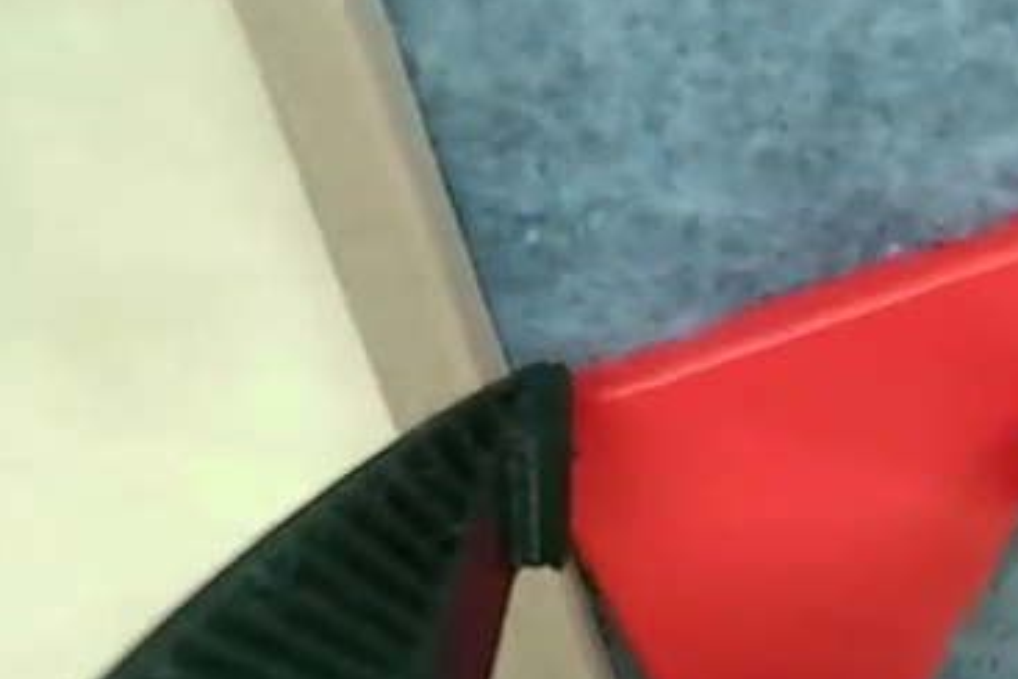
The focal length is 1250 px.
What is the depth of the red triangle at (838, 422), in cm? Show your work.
Real span: about 3.8 cm
Edge pixels: (693, 338), (1017, 526)
Span in pixels = sqrt((1017 - 693)^2 + (526 - 338)^2) = 375 px
Distance from the camera = focal length * real span / span in pixels = 1250 * 3.8 / 375 = 12.7 cm
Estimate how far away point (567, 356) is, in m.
0.12
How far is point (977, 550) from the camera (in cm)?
12.5
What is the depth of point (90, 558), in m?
0.13
